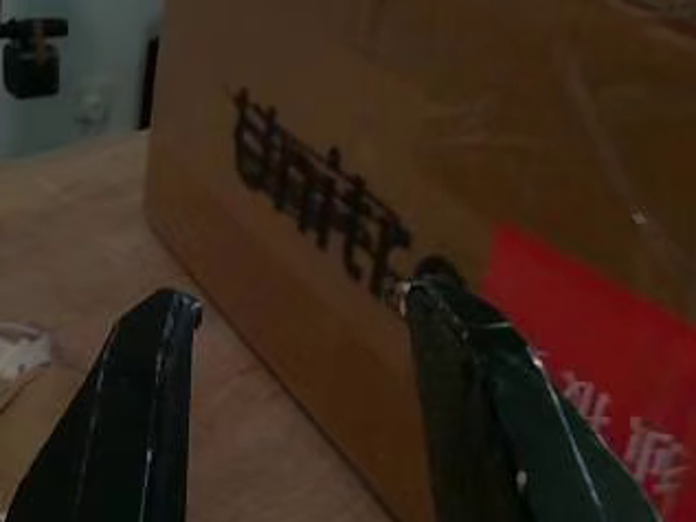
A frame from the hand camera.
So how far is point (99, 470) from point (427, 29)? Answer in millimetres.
approx 202 millimetres
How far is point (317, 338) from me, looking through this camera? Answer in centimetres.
Maybe 32.7 centimetres.
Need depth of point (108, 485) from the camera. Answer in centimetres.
Estimated at 7.2 centimetres.
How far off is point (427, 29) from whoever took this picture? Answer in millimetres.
I'd say 253 millimetres.
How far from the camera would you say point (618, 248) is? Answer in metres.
Depth: 0.215 metres.
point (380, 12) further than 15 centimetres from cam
Yes
